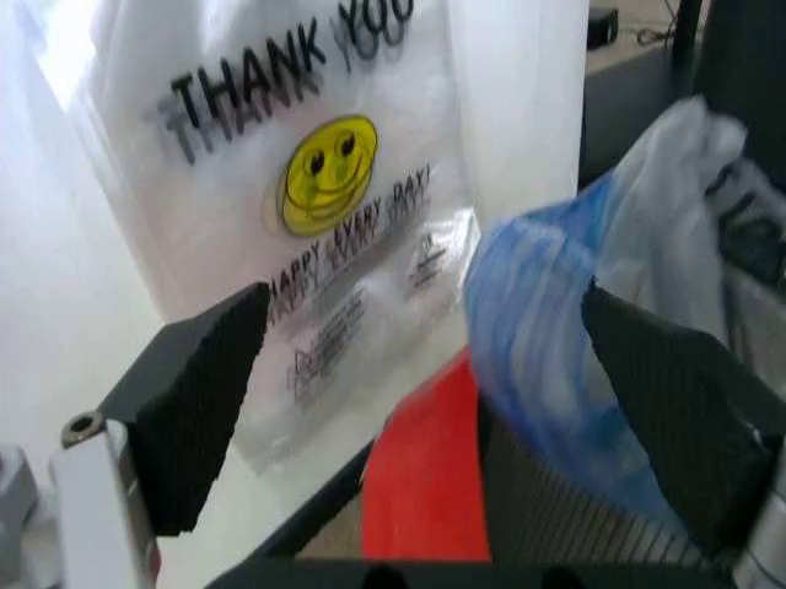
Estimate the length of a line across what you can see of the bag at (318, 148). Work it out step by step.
True span ≈ 33.8 cm
Edges: (128, 241), (453, 83)
Apparent span = √((453 - 128)² + (241 - 83)²) = 361 px
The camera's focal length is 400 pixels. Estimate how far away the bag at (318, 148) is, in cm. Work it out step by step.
Depth = focal length × true span / apparent span = 400 × 33.8 / 361 = 37.5 cm
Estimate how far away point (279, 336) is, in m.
0.391
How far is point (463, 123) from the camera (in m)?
0.525
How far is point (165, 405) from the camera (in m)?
0.077
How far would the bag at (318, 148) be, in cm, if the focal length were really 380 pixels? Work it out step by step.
Depth = focal length × true span / apparent span = 380 × 33.8 / 361 = 35.6 cm
